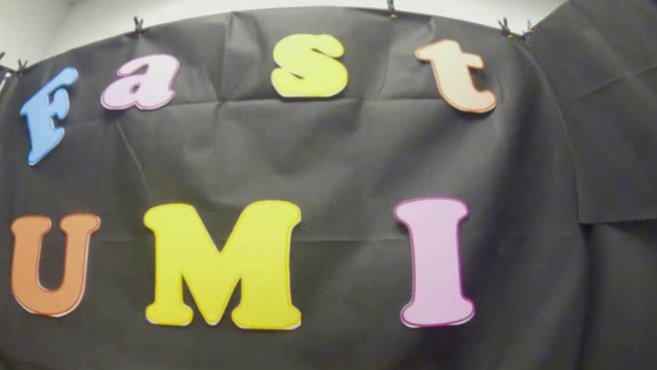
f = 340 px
**Question:** Give me the depth of point (416, 147).
**Answer:** 75.2 cm.

**Question:** quick check: point (218, 30) or point (51, 334) closer to cam?
**Answer:** Point (51, 334).

**Question:** Judging from the image, how far is point (416, 147) from point (165, 133)?
**Answer:** 59.4 cm.

**Question:** Is the separation between point (215, 153) and the camera under 120 cm? Yes or no?
**Answer:** Yes.

